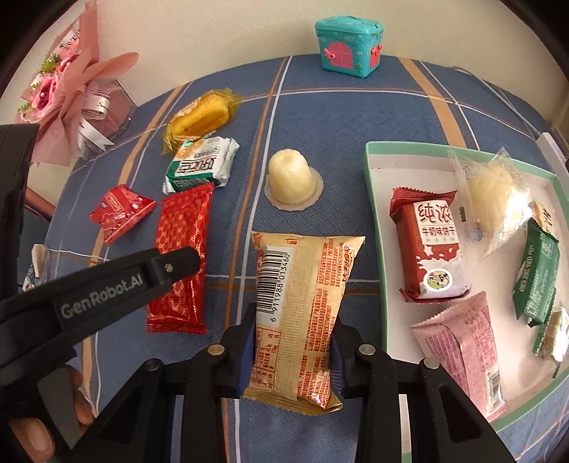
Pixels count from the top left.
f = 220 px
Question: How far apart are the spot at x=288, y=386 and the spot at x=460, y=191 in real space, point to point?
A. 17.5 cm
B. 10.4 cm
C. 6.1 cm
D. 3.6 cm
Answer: A.

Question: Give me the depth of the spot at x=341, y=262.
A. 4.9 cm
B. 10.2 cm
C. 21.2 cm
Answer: B.

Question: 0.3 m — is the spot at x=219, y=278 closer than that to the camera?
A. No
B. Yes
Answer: B.

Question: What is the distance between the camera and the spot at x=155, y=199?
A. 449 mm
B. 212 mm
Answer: B.

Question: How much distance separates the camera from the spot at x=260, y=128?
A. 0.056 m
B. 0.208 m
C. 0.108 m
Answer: B.

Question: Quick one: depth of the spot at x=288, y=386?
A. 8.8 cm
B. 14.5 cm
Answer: A.

